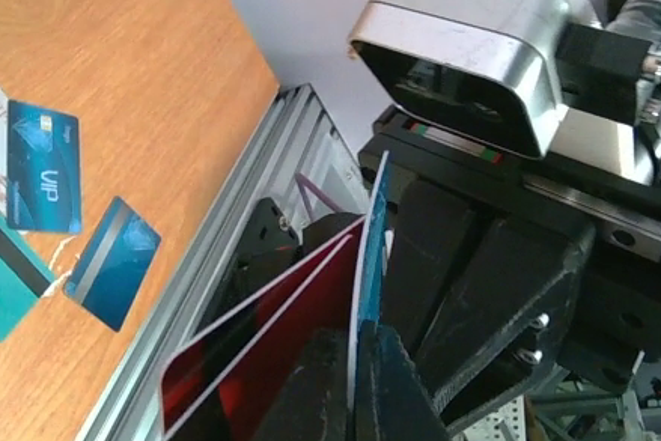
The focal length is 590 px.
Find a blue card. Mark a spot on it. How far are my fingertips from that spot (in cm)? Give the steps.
Where the fingertips would meet: at (351, 357), depth: about 9.5 cm
Blue card: at (42, 134), depth: about 39.5 cm
Ahead = object depth - fingertip depth = 39.5 - 9.5 = 30.0 cm
Right of the fingertips: about -20.6 cm
Down from the fingertips: about -4.4 cm
Distance = sqrt(ahead^2 + right^2 + down^2) = sqrt(30.0^2 + (-20.6)^2 + (-4.4)^2) = 36.7 cm
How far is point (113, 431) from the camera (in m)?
0.385
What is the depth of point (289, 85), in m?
0.777
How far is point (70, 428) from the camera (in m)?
0.358
